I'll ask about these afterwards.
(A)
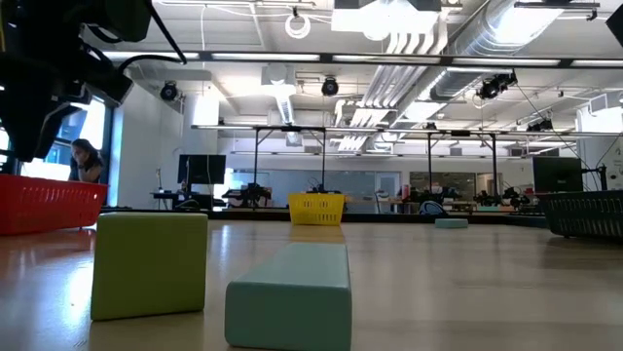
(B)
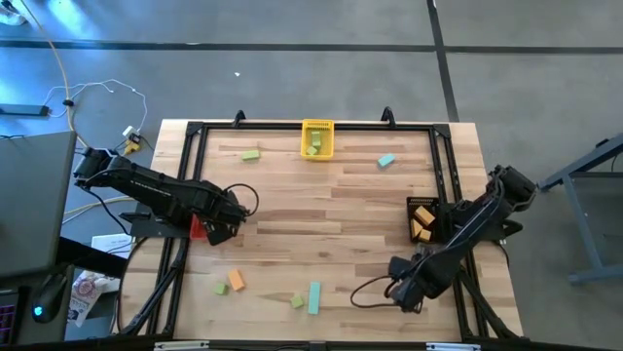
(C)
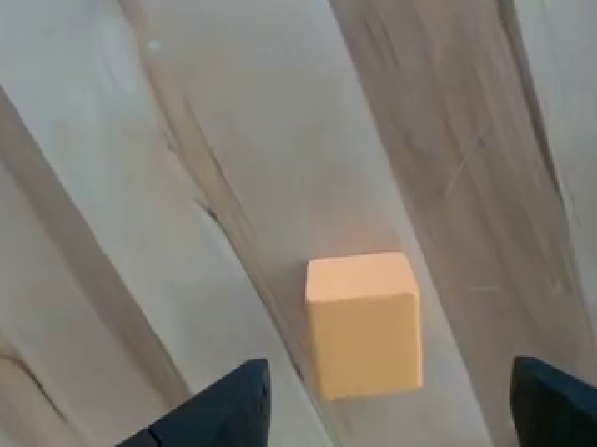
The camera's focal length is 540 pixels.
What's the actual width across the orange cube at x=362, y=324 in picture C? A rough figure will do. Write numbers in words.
Three centimetres.
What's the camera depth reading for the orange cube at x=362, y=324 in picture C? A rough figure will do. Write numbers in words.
Fourteen centimetres.
